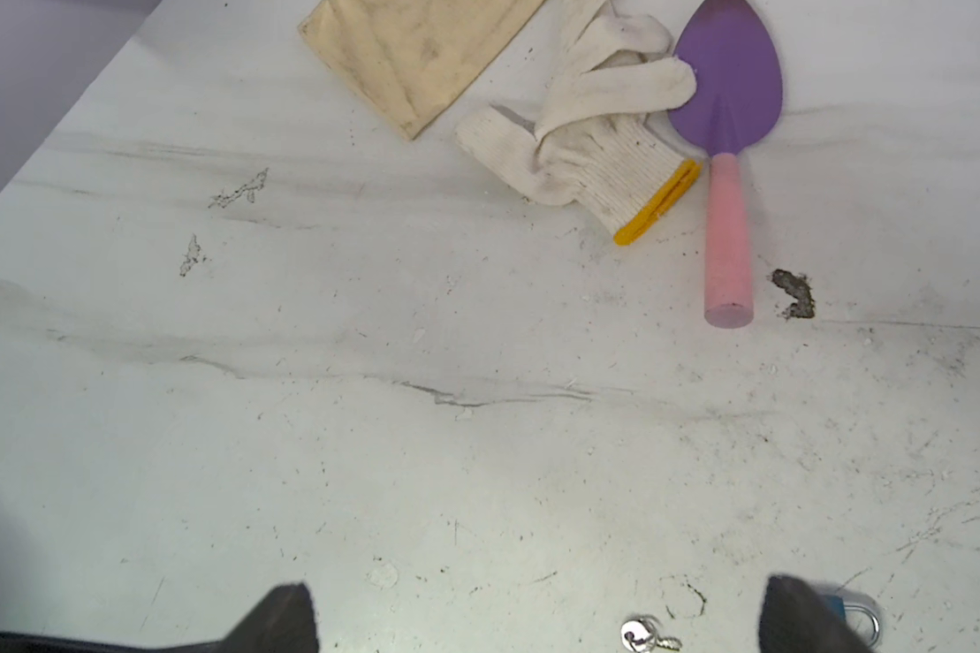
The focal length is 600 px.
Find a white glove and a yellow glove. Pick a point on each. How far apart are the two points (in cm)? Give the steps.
White glove: pixel (592, 158), depth ≈ 38.0 cm
Yellow glove: pixel (433, 3), depth ≈ 43.9 cm
Gap across the image ≈ 16.2 cm
Depth gap = 43.9 - 38.0 = 5.9 cm
Total distance = √(gap across the image² + depth gap²) = √(16.2² + 5.9²) = 17.2 cm
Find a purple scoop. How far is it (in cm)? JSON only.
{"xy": [728, 117], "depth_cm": 37.7}
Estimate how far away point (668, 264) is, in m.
0.363
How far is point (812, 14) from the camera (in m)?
0.395
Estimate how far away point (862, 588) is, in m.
0.301
